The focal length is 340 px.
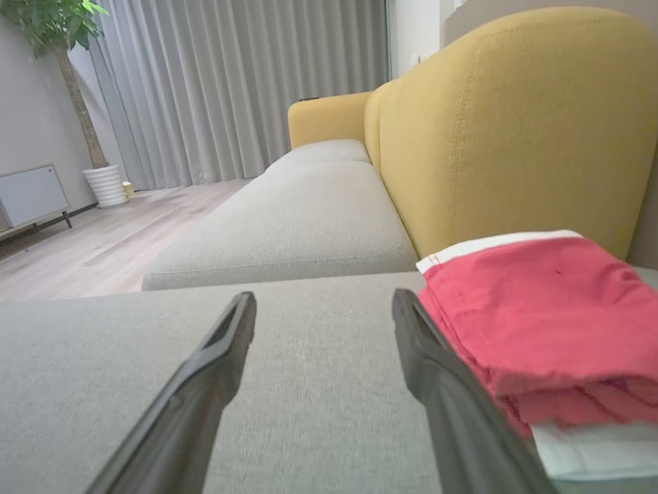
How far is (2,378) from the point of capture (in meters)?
0.306

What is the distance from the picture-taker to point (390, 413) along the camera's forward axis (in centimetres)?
22.4

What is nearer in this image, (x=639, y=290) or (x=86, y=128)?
(x=639, y=290)

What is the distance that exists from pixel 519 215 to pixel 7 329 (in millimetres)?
723

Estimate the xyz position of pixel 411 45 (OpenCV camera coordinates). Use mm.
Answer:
(529, -1294, 2279)

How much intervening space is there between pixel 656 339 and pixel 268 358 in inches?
10.16

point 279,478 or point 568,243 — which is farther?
point 568,243

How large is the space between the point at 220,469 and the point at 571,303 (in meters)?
0.259

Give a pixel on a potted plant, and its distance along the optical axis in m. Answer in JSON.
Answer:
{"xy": [64, 40], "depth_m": 2.825}

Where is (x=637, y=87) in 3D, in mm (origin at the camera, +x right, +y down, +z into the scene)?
(400, -207, 447)

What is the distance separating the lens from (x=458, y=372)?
0.245ft

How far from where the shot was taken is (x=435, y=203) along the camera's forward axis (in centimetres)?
57.5

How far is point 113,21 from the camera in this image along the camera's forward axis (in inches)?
132.06

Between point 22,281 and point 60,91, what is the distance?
2242 millimetres

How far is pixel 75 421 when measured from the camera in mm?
243

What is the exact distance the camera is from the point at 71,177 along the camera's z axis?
9.936 ft

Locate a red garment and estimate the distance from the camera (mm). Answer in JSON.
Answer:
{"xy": [573, 330], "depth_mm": 200}

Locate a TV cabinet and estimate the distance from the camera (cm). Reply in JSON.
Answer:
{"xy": [30, 196], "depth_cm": 225.9}

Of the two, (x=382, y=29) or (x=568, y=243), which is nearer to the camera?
(x=568, y=243)

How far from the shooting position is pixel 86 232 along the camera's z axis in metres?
2.413
